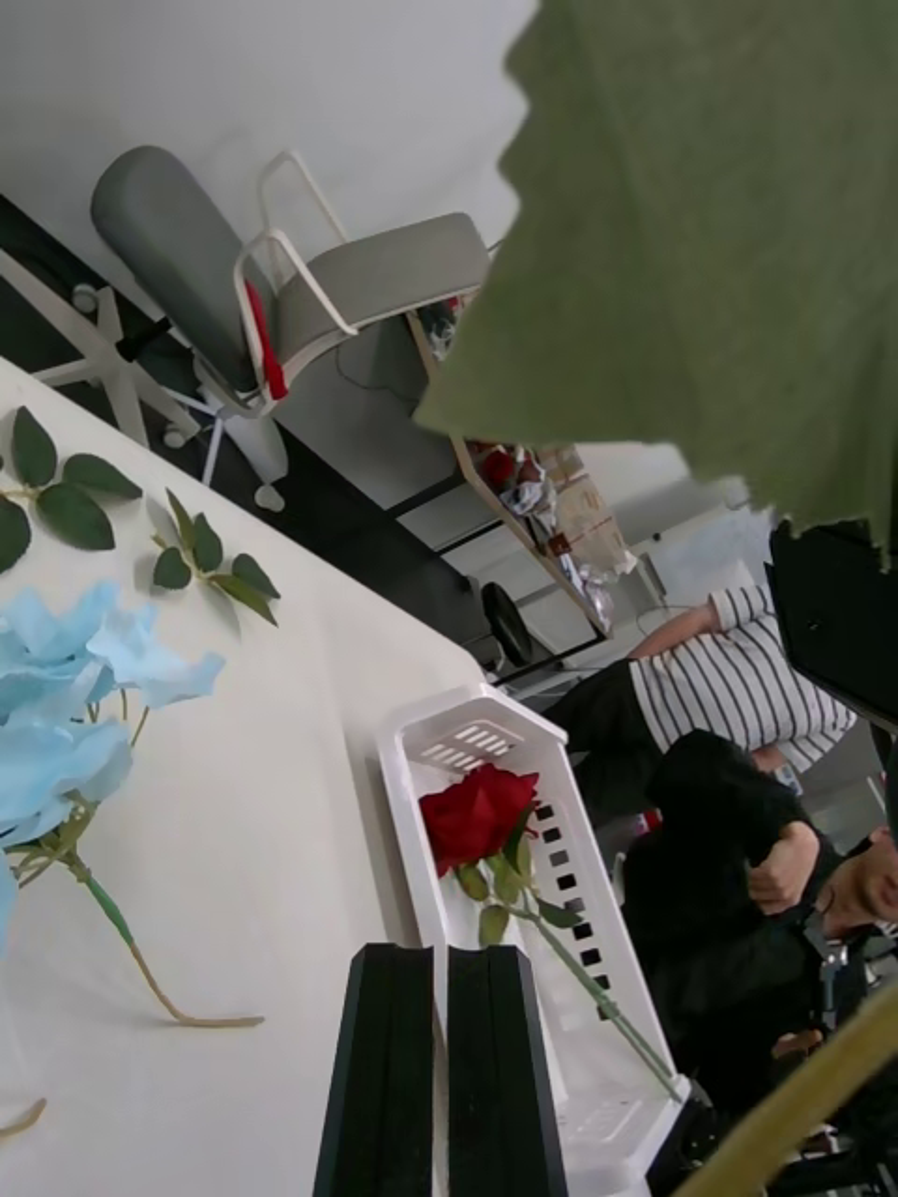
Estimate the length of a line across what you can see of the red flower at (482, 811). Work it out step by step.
Physical size ≈ 7.4 cm
Edges: (468, 775), (499, 851)
Apparent size = √((499 - 468)² + (851 - 775)²) = 82 px
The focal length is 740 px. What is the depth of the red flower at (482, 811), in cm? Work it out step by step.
Distance from the camera = focal length · physical size / apparent size = 740 · 7.4 / 82 = 66.8 cm
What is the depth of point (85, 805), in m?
0.232
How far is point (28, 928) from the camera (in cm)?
30.9
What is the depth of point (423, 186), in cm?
202.6
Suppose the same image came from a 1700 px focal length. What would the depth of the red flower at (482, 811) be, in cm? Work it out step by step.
Distance from the camera = focal length · physical size / apparent size = 1700 · 7.4 / 82 = 153.4 cm
